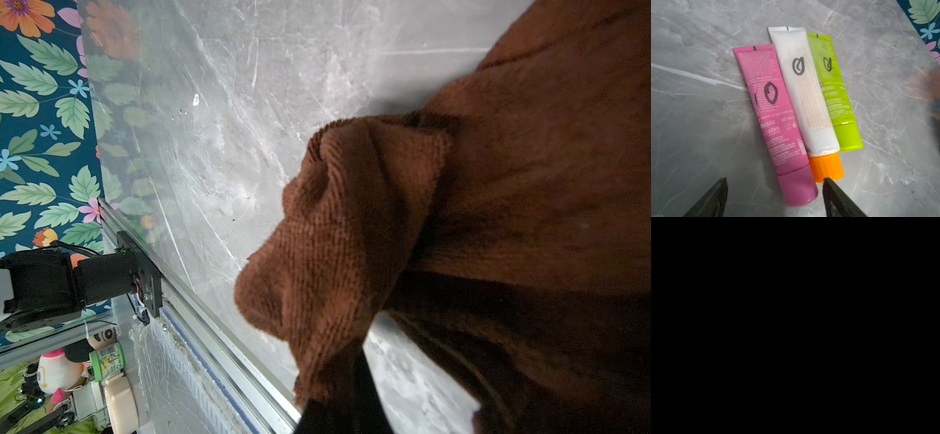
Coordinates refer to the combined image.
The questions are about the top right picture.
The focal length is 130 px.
Measured from the fingertips, the pink tube at (774, 120) is 0.046 m away.
